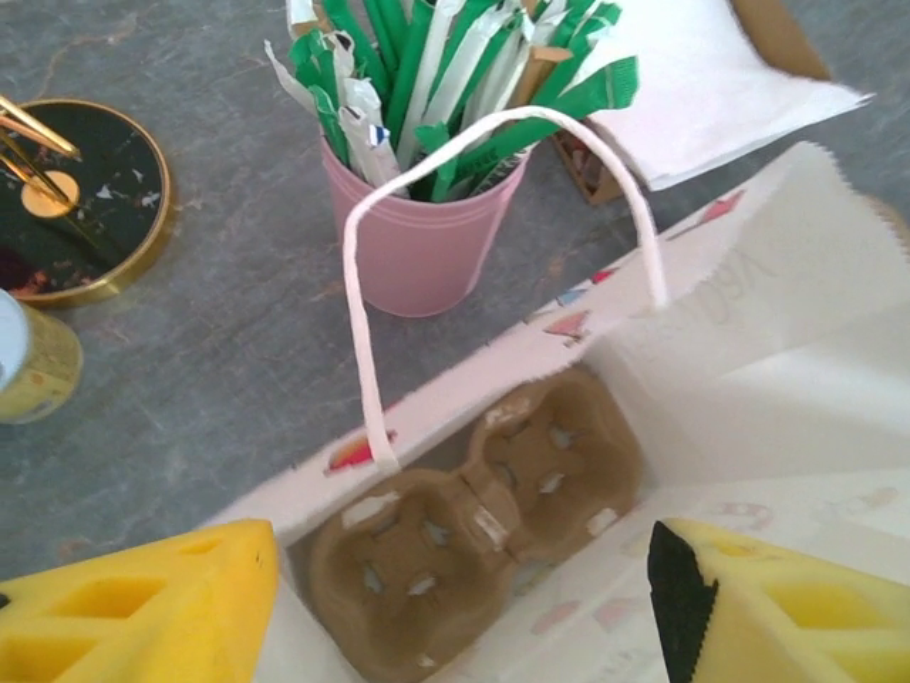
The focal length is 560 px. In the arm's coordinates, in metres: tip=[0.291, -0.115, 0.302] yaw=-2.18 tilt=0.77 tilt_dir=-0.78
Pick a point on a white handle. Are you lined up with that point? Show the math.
White handle: at (384, 456)
Spot straight below the gripper: (391, 526)
Gap right in the picture ≈ -0.012 m
Gap up in the picture ≈ 0.017 m
Picture right, in the arm's axes = (cos(yaw), sin(yaw)) = (cos(-2.18), sin(-2.18)) = (-0.572, -0.820)
Picture up, in the arm's axes = (-sin(yaw), cos(yaw)) = (0.820, -0.572)
Move = gap right · picture right + gap up · picture up = -0.012 · (-0.572, -0.820) + 0.017 · (0.820, -0.572) = (0.021, 0.000) m
New position = tip + move = (0.291, -0.115) + (0.021, 0.000) = (0.312, -0.115) m
Length of the move = √(0.021² + 0.000²) = 0.021 m
Lined up (within 0.02 m)? 0.021 ≥ 0.02, so no
